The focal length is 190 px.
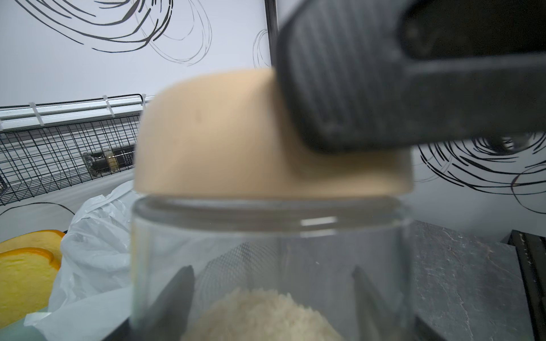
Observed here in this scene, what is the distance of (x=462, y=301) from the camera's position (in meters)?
0.362

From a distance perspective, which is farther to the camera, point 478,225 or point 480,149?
point 478,225

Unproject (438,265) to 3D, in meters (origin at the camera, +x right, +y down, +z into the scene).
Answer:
(0.384, 0.199, 0.435)

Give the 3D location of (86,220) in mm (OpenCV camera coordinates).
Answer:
(-226, 54, 231)

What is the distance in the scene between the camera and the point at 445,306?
1.175 feet

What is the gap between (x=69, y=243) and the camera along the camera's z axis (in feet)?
0.596

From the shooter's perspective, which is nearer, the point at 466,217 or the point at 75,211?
the point at 75,211

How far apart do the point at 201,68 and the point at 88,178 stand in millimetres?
410

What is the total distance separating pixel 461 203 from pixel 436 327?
1.196 feet

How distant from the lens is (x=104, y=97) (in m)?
0.419

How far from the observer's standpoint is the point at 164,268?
94mm

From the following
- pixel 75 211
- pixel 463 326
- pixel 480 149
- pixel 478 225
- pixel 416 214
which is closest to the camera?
pixel 463 326

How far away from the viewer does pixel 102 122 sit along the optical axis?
1.415ft

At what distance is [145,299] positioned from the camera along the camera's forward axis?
0.059 metres

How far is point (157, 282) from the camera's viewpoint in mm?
94

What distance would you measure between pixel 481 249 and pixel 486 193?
138 mm

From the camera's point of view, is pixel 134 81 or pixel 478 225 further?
pixel 478 225

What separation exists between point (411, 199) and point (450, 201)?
9.3cm

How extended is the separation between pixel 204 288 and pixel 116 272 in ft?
0.469

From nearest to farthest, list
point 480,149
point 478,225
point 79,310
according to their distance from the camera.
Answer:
point 79,310
point 480,149
point 478,225

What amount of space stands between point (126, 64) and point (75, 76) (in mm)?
104

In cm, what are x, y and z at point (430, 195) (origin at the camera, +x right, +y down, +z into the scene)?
(48.7, 6.5, 58.0)

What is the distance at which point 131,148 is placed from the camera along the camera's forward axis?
0.363m
